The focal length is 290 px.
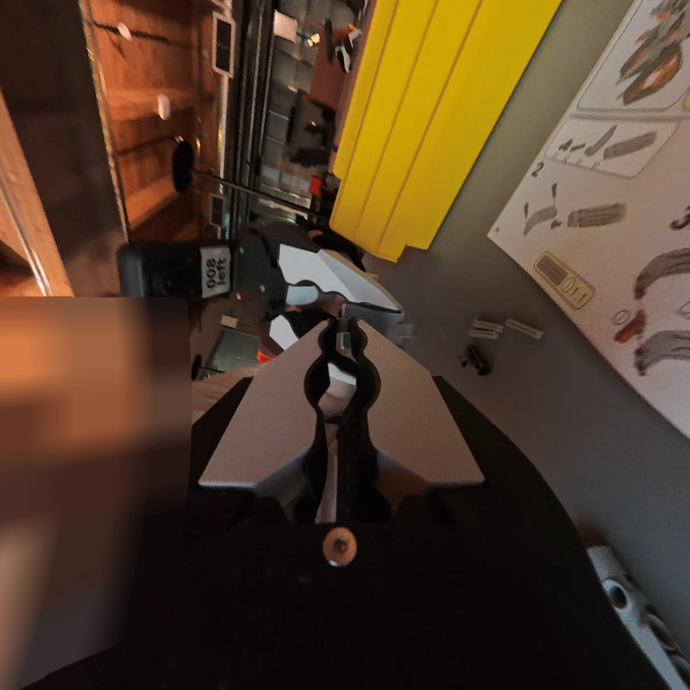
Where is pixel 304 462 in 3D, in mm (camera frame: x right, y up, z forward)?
(-10, -28, 70)

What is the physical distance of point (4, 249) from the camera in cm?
272.1

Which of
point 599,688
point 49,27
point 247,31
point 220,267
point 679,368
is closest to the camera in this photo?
point 599,688

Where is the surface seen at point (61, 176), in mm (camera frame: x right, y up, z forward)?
(-2354, 1399, 2405)

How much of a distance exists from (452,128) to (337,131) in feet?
4.453

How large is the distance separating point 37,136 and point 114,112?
1.565m

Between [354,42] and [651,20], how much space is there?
1.714m

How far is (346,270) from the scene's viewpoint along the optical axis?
0.567 feet

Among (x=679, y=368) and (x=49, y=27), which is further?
(x=49, y=27)

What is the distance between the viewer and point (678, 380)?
0.078 meters

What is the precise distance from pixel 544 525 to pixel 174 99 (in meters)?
6.172

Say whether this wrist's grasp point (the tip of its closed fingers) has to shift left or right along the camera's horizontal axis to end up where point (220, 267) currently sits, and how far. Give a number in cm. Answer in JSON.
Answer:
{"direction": "left", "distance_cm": 10.1}

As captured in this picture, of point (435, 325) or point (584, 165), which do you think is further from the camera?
point (435, 325)

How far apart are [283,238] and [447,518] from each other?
0.636ft

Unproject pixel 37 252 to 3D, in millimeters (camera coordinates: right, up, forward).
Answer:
(-2887, 866, 2719)

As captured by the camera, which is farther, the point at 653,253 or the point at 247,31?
the point at 247,31

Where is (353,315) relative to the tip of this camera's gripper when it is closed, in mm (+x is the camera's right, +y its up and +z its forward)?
(6, 3, 4)

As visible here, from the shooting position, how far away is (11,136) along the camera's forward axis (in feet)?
6.939

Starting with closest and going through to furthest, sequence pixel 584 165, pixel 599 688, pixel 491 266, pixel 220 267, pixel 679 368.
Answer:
pixel 599 688 < pixel 679 368 < pixel 584 165 < pixel 491 266 < pixel 220 267

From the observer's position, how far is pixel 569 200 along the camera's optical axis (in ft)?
0.462

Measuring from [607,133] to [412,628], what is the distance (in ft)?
0.638

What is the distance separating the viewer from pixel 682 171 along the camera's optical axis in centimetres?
9.4

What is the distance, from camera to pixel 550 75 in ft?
0.582

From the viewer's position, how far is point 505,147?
204mm

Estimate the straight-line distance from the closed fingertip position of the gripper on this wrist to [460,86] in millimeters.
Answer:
193

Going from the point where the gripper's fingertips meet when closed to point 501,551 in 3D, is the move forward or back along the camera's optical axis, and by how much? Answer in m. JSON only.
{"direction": "back", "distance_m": 0.103}

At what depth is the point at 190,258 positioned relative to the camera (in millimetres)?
210
